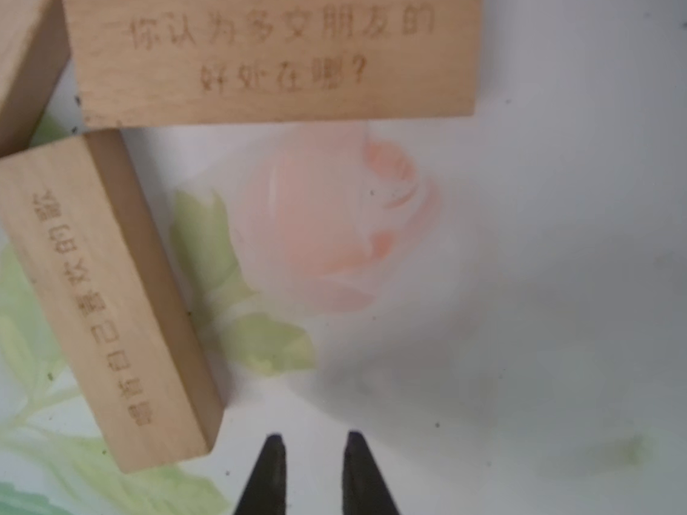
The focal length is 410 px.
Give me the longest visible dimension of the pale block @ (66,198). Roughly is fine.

About 77 mm, I think.

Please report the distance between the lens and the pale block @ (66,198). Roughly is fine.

88 mm from the camera.

